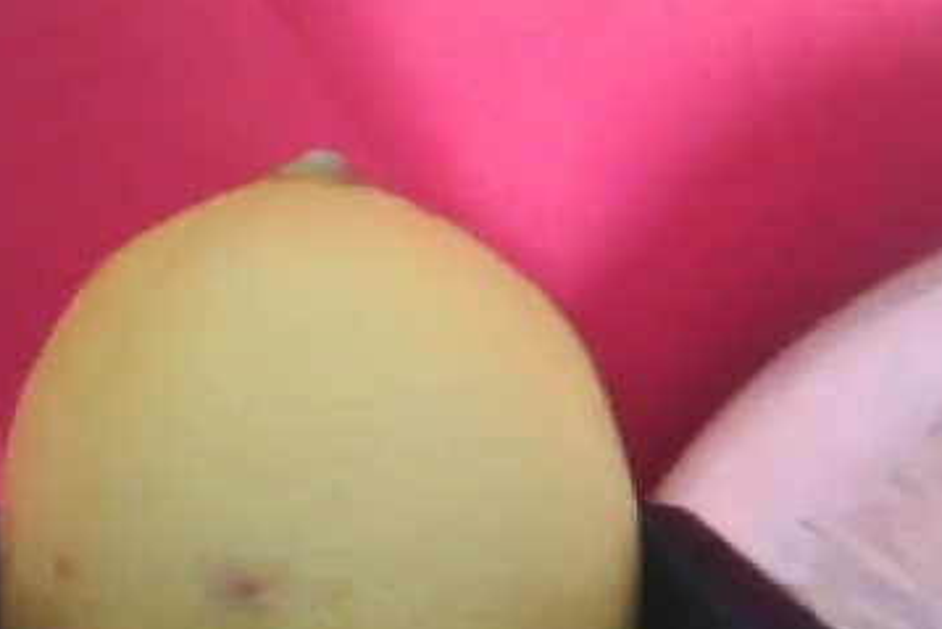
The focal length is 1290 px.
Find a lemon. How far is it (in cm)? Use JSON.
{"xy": [319, 514], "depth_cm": 9.2}
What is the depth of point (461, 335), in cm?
9.8
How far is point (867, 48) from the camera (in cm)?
13.9
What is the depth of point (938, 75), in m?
0.139
